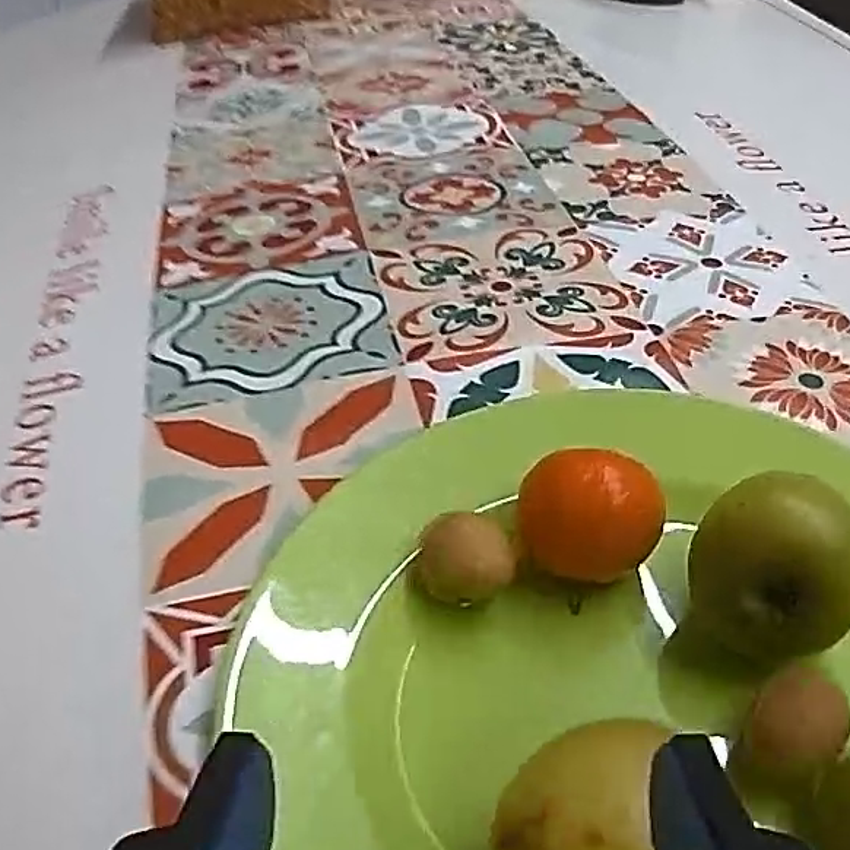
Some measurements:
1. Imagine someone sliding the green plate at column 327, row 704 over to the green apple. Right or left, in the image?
Right
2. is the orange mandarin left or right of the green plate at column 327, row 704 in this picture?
Right
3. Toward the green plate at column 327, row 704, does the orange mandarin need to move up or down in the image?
Down
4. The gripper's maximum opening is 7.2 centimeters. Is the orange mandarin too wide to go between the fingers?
No
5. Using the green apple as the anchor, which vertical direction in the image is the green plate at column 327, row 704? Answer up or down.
Down
